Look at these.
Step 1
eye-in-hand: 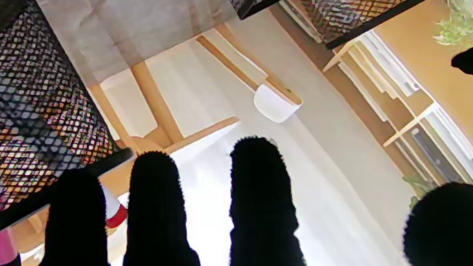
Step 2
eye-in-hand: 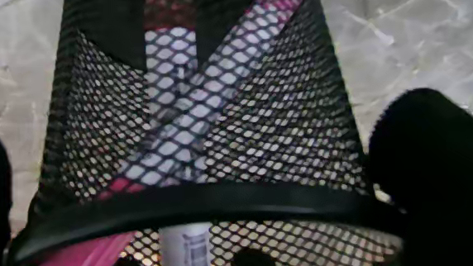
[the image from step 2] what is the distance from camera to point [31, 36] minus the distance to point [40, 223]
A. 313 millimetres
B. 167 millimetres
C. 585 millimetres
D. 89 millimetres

D

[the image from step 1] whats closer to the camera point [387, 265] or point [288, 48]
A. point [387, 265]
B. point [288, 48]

A

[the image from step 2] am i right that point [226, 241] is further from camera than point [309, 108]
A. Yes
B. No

A

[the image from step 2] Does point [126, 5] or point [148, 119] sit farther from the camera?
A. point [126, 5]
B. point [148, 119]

A

